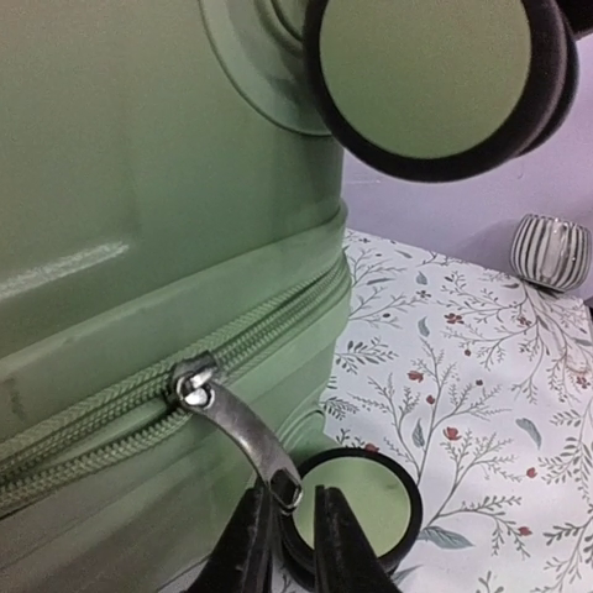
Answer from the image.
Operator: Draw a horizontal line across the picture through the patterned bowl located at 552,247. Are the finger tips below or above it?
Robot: Below.
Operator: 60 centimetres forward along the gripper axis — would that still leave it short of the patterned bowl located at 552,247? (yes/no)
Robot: No.
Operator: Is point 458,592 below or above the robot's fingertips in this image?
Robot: Below.
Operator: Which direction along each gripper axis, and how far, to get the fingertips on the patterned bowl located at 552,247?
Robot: 27.1 centimetres to the right, then 3.7 centimetres down, then 30.4 centimetres forward.
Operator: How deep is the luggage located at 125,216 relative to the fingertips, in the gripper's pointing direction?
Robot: 1.2 centimetres.
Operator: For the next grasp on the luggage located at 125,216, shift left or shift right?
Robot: Left.
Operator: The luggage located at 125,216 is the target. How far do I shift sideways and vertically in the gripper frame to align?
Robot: 3.2 centimetres to the left, then 6.7 centimetres up.
